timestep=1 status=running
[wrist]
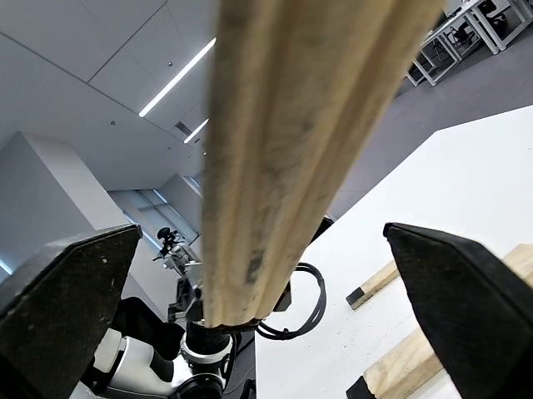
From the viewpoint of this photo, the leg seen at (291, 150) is 6 centimetres away.
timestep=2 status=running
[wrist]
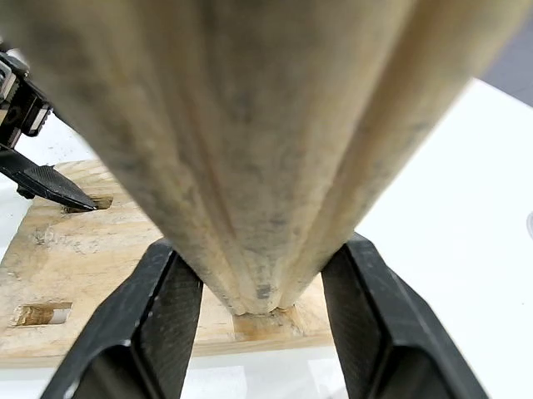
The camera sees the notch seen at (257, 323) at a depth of 12 centimetres.
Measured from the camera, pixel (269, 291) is 9 centimetres away.
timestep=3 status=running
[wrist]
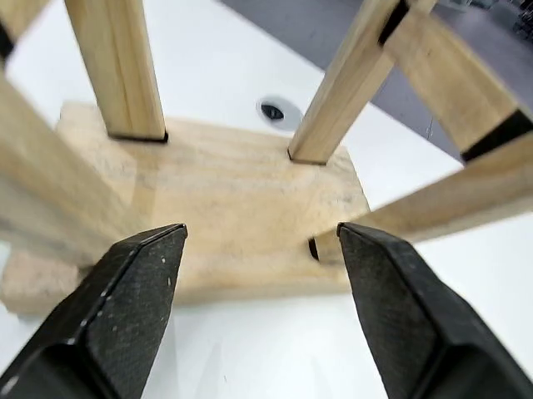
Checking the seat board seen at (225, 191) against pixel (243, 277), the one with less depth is pixel (243, 277).
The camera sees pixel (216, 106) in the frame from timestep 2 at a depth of 4 centimetres.
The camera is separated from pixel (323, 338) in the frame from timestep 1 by 40 centimetres.
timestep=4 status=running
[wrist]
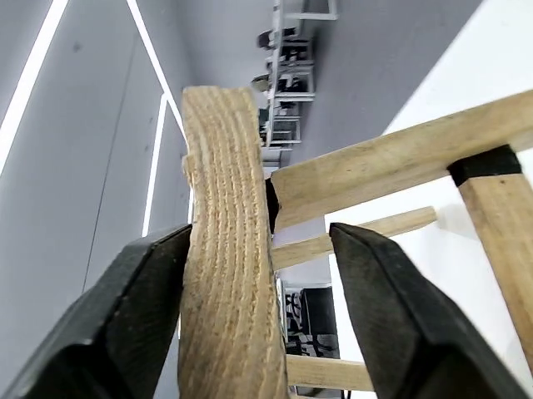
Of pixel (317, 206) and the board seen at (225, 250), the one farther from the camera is pixel (317, 206).
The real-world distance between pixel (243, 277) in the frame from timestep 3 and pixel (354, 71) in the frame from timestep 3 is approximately 15 centimetres.
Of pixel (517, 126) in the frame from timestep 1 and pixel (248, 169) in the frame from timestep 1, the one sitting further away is pixel (517, 126) in the frame from timestep 1.
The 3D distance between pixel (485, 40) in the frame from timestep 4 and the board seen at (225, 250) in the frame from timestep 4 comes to 37 centimetres.
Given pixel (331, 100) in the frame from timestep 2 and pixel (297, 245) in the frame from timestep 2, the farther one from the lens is pixel (297, 245) in the frame from timestep 2.
